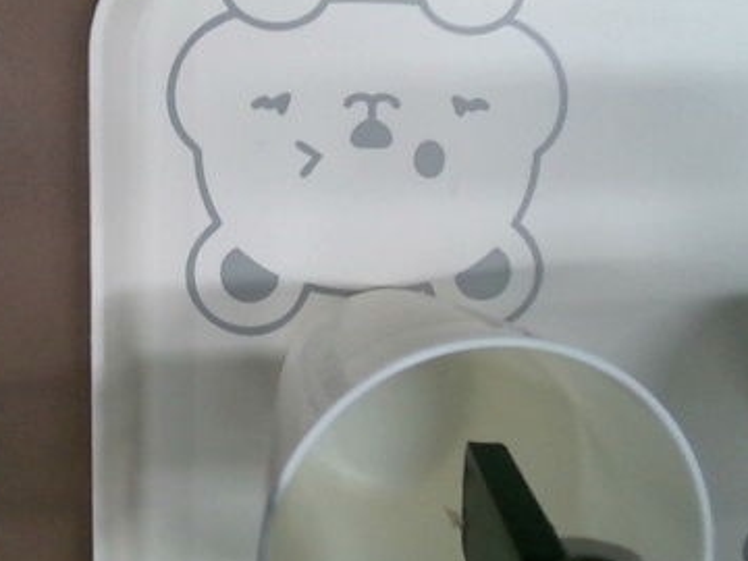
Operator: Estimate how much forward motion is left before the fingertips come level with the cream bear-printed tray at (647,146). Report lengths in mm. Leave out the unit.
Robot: 56
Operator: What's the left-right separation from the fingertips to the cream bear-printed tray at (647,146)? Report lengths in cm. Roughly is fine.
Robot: right by 11
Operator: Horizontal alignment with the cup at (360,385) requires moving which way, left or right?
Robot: right
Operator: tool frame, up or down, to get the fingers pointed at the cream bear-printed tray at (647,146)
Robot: up
